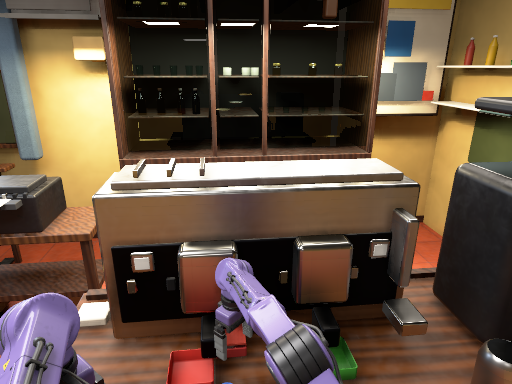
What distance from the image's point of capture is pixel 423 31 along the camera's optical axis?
11.346 ft

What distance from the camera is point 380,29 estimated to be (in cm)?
271.8

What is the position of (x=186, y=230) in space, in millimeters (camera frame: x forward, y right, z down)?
(1098, -214, 118)

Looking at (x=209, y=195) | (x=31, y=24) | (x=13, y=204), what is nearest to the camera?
(x=209, y=195)

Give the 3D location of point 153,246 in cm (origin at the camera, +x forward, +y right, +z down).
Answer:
(108.4, -31.1, 16.5)

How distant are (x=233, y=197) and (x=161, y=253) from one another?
0.280 m

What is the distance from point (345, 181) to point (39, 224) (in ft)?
6.730

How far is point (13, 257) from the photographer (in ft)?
11.511

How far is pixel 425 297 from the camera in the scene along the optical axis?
4.705 feet

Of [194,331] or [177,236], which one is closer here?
[177,236]

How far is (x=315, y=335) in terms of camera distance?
1.843ft

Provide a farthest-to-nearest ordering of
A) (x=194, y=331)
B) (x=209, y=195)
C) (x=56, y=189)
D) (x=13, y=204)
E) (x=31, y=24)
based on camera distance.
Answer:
(x=31, y=24) > (x=56, y=189) > (x=13, y=204) > (x=194, y=331) > (x=209, y=195)

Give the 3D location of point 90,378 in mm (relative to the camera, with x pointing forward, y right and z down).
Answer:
(501, -232, 262)

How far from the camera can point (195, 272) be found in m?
1.060

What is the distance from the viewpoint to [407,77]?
3.555m

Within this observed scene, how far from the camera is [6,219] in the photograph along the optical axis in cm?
225.8

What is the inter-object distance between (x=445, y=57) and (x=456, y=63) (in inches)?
8.77

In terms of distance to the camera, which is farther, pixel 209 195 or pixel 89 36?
pixel 89 36

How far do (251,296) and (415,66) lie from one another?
11.663 feet

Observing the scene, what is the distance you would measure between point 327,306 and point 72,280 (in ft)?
7.029

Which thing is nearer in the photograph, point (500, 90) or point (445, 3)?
point (500, 90)

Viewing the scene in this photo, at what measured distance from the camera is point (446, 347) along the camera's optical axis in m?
1.179

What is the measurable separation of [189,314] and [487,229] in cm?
98.8
